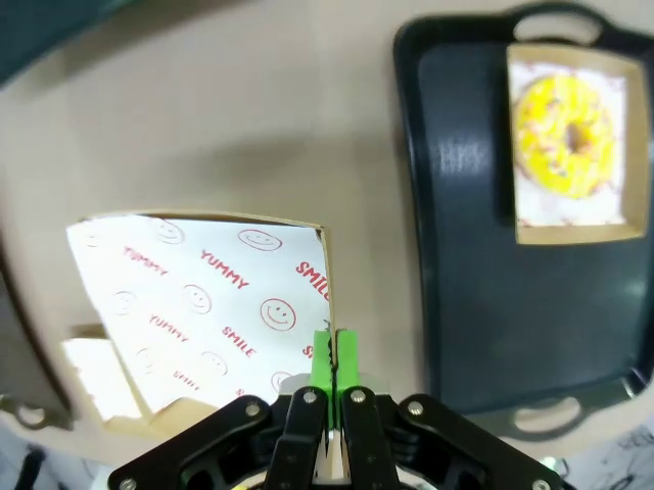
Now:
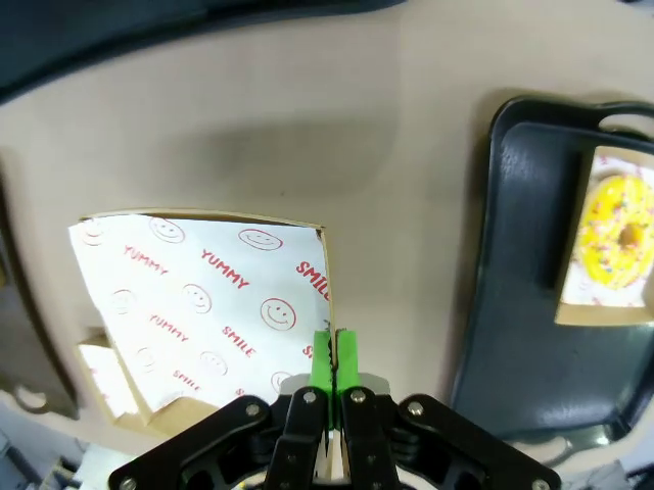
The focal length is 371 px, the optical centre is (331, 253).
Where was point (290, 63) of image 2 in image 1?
[210, 41]
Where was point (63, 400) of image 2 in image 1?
[59, 414]
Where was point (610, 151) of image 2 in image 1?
[524, 49]
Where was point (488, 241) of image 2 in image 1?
[423, 169]
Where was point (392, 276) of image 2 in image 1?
[334, 223]
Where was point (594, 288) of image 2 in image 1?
[558, 205]
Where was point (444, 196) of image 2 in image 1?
[368, 132]
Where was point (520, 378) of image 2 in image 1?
[503, 326]
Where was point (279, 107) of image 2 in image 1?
[205, 80]
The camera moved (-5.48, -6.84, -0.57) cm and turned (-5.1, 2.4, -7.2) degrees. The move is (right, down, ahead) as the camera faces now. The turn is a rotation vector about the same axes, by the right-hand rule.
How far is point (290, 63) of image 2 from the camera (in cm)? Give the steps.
Match in image 1: (210, 41)
Lens distortion: too large to triangulate
Depth by eye ≈ 23.6 cm
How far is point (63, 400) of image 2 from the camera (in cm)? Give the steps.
Match in image 1: (59, 414)
Lens distortion: too large to triangulate
Depth by eye ≈ 42.6 cm
